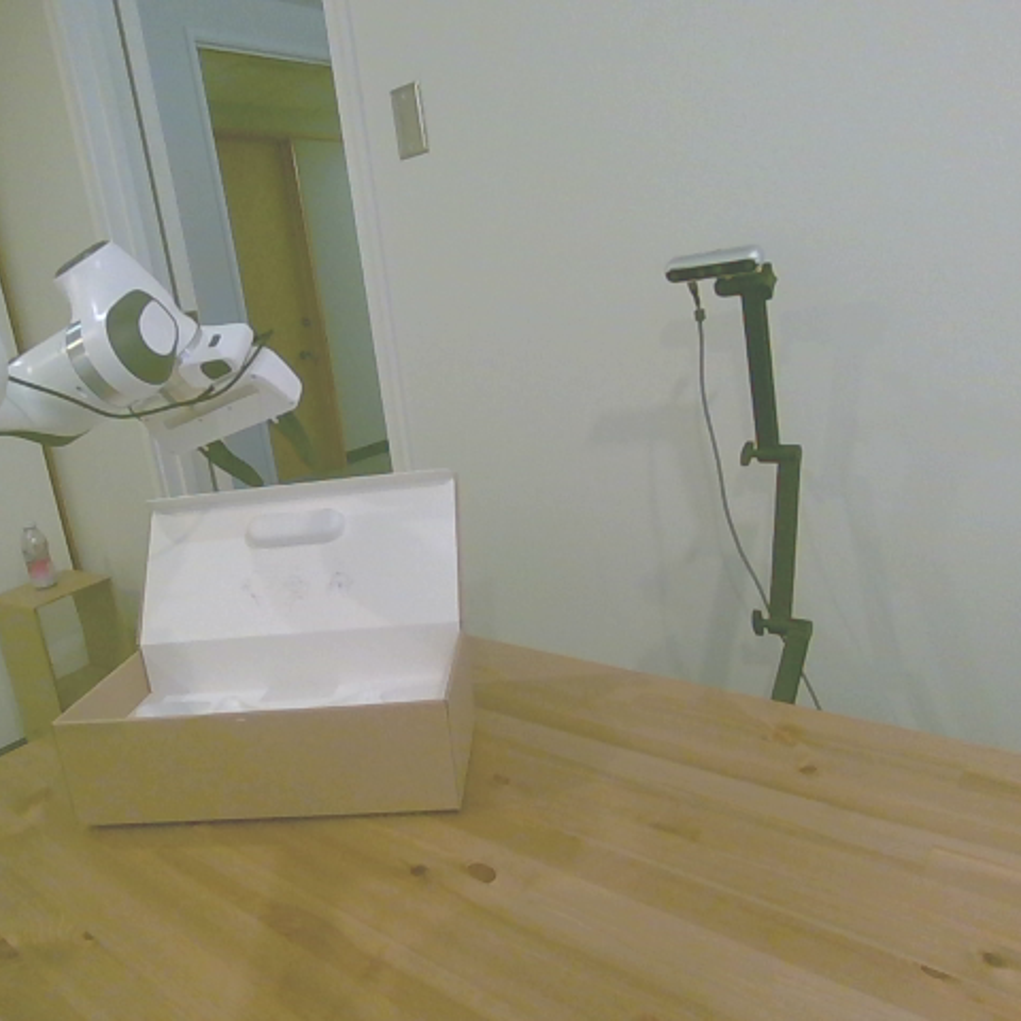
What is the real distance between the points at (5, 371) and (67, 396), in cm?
18.5
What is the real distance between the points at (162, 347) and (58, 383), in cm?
10.3
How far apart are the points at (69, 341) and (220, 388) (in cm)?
17.3
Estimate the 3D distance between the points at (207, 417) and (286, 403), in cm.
10.3
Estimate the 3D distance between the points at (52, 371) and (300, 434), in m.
0.296
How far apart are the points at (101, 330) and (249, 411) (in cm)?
21.3
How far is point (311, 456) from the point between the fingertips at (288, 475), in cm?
5.4
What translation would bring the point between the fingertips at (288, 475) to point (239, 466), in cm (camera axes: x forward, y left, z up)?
-1.8, 5.8, 1.0
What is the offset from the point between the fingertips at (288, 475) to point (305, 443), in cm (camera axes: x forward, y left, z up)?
-4.4, -2.9, 3.7
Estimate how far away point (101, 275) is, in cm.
82.5
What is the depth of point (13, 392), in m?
0.795
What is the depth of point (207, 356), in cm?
90.6
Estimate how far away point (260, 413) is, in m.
0.970
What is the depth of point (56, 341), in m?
0.812
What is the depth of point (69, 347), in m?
0.798
